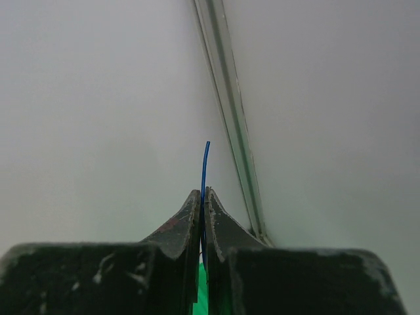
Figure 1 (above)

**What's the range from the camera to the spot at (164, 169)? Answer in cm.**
about 46.8 centimeters

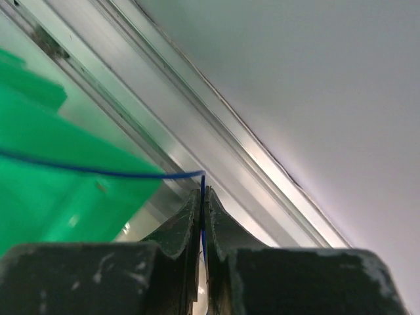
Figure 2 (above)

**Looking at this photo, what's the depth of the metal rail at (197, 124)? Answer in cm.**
about 16.7 centimeters

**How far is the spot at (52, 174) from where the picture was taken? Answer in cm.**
about 12.1 centimeters

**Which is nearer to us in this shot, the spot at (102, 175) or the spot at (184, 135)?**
the spot at (102, 175)

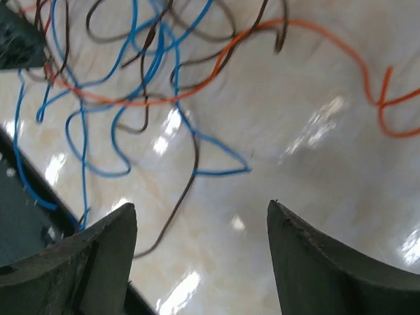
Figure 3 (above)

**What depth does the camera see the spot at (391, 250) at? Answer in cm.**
about 14.5 centimeters

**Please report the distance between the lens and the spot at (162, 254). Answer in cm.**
about 20.4 centimeters

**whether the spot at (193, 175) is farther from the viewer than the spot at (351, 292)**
yes

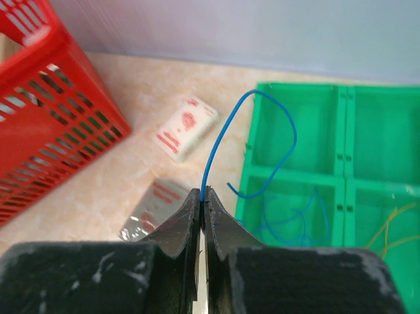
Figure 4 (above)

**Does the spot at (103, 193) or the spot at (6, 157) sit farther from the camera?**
the spot at (103, 193)

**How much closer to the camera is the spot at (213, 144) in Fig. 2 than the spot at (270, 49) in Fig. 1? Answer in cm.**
12.6 centimeters

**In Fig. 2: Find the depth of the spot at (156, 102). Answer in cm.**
about 15.6 centimeters

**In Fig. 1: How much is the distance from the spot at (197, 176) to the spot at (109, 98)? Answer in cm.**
about 22.6 centimeters

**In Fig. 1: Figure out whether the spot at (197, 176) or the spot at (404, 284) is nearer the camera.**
the spot at (404, 284)

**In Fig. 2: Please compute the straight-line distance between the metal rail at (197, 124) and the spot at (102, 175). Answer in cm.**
about 6.8 centimeters

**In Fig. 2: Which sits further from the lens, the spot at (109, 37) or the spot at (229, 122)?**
the spot at (229, 122)

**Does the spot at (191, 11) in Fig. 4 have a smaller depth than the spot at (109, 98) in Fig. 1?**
no

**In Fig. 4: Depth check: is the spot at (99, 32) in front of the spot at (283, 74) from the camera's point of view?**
no

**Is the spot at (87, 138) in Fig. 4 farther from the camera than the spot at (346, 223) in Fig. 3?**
yes

